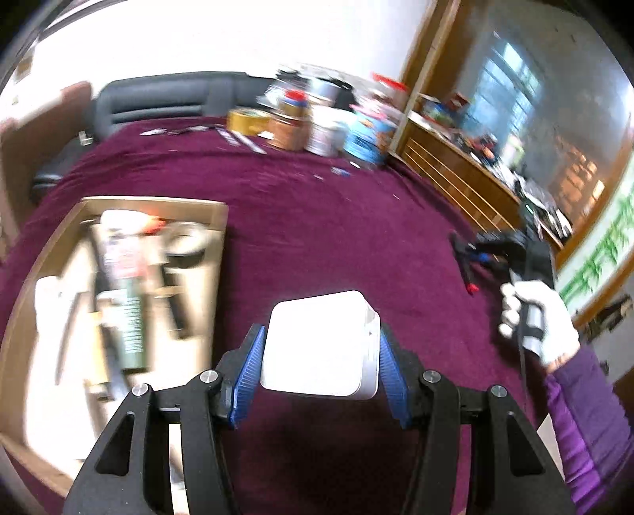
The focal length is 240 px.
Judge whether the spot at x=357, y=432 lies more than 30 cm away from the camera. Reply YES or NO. NO.
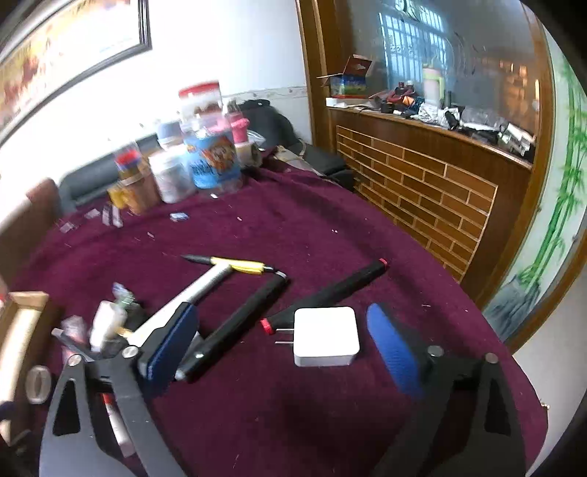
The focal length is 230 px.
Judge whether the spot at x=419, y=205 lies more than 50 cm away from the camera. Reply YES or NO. YES.
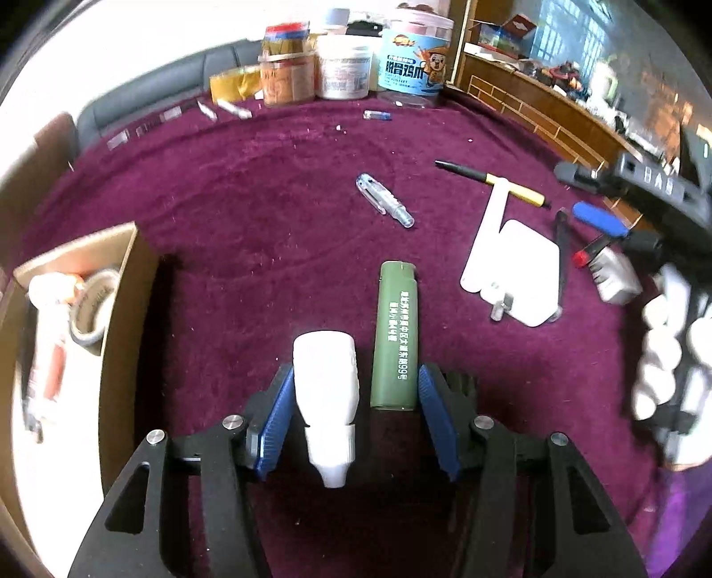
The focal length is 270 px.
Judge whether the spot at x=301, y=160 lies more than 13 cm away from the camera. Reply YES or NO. YES.
